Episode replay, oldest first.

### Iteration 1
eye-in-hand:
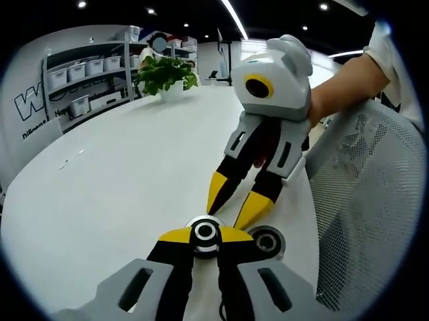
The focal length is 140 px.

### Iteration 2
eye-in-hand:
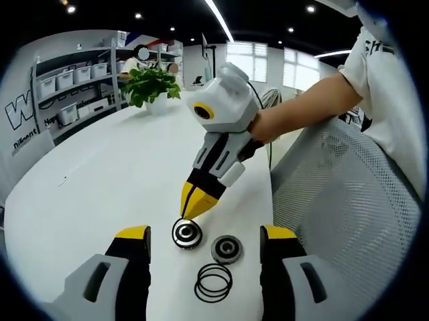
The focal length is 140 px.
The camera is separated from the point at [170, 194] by 267 mm.
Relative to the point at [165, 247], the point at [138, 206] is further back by 62 mm.
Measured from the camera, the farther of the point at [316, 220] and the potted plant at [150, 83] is the potted plant at [150, 83].
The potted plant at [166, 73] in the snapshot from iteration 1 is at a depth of 622 mm.
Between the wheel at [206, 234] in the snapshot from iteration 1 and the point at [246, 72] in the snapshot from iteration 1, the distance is 149 mm.
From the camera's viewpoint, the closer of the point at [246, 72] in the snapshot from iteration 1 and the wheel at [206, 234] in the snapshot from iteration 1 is the point at [246, 72] in the snapshot from iteration 1.
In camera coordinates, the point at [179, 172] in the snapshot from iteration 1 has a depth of 227 mm.
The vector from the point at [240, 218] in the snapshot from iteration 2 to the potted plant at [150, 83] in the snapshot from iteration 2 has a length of 786 mm.
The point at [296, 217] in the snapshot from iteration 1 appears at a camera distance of 148 mm.
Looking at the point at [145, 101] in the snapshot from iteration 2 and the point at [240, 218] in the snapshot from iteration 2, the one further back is the point at [145, 101] in the snapshot from iteration 2.
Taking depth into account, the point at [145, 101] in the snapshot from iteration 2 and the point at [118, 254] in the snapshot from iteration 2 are 844 mm apart.
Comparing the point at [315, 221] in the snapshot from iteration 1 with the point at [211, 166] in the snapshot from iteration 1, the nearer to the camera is the point at [315, 221] in the snapshot from iteration 1.
